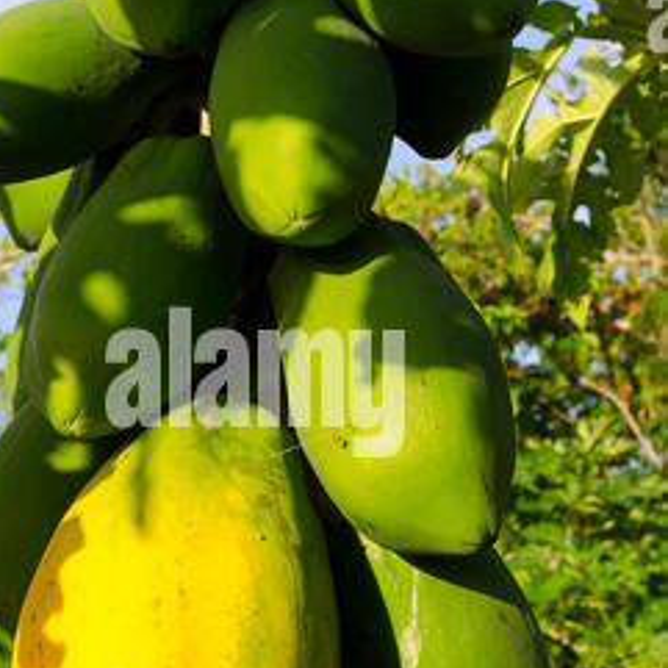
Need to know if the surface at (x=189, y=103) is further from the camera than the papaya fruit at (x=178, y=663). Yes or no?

Yes

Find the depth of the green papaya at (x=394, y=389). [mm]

Estimated at 1133 millimetres.

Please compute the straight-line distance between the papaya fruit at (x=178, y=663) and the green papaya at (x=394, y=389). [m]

About 0.193 metres, straight-line.

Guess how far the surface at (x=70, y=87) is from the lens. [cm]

Approximately 127.4 centimetres.

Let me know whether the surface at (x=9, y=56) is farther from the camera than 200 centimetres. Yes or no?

No

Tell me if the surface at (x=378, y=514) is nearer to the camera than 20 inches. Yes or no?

No

